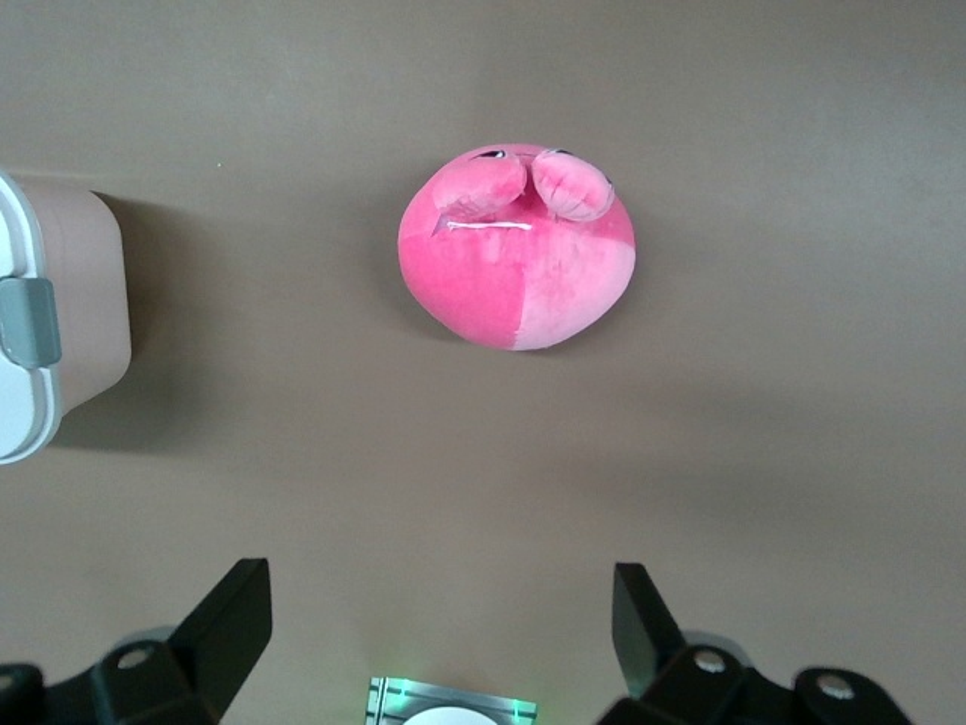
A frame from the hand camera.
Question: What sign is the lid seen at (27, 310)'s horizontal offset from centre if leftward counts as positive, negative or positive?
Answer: Positive.

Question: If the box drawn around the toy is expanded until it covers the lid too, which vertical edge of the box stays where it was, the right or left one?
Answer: Right.

